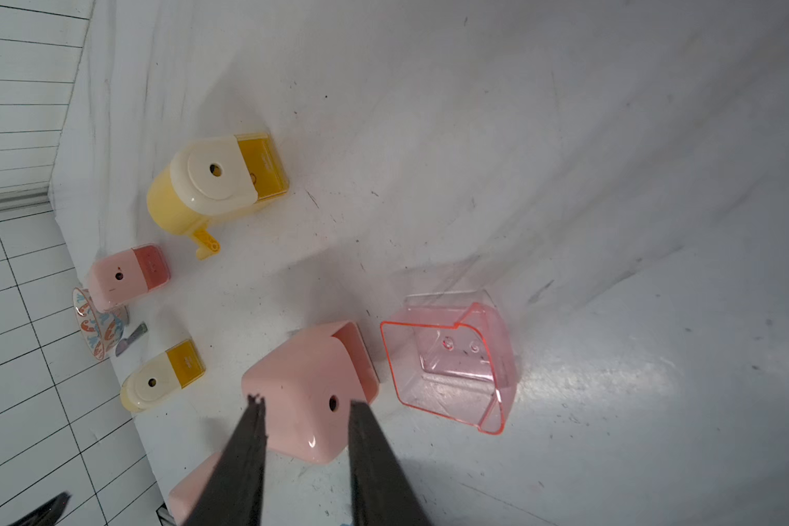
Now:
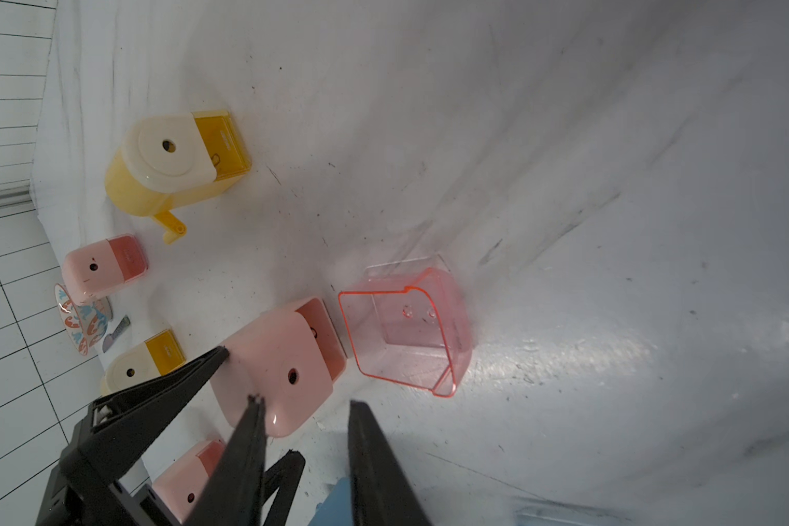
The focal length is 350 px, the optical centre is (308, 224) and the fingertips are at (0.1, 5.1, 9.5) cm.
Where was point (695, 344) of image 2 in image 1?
[756, 400]
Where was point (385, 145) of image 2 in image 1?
[434, 179]
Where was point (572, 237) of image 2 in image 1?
[629, 283]
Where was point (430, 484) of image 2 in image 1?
[461, 513]
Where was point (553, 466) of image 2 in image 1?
[596, 507]
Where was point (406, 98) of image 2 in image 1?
[458, 135]
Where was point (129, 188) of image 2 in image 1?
[171, 208]
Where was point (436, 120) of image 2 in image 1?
[489, 159]
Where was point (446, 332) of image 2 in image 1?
[496, 370]
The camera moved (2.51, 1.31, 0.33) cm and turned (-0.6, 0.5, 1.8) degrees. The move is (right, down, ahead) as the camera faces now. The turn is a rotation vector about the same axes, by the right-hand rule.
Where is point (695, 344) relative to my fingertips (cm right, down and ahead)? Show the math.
Match in image 1: (756, 400)
Lens distortion: small
With the camera's turn undone = (756, 400) rotated by (0.6, -0.5, -1.8) degrees = (751, 380)
Shift in x = 751 - 695 = 56 px
Pixels from centre = 751 - 308 = 443 px
Depth = (focal length · move right - pixels from centre · move ahead) / shift = (350 · 2.51 - 443 · 0.33) / 56 = (878.5 - 146.19) / 56 = 732.31 / 56 = 13.1 cm
Right of the camera ≈ 14.6 cm
Down from the camera ≈ 4.2 cm
From the fingertips = (right, down, depth) - fingertips = (14.6, 4.2, 13.1) - (0.1, 5.1, 9.5) = (14.5, -0.9, 3.6) cm
Is that point where the fingertips would close? no
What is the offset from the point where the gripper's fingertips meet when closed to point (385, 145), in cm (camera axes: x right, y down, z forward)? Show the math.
Match in image 1: (434, 179)
Lens distortion: small
With the camera's turn undone = (434, 179) rotated by (0.6, -0.5, -1.8) degrees = (429, 172)
Shift in x = 429 - 385 = 44 px
Pixels from centre = 429 - 308 = 121 px
Depth = (focal length · move right - pixels from centre · move ahead) / shift = (350 · 2.51 - 121 · 0.33) / 44 = (878.5 - 39.93) / 44 = 838.57 / 44 = 19.1 cm
Right of the camera ≈ 4.2 cm
Down from the camera ≈ -4.0 cm
From the fingertips = (right, down, depth) - fingertips = (4.2, -4.0, 19.1) - (0.1, 5.1, 9.5) = (4.1, -9.1, 9.6) cm
Is that point where the fingertips would close? no
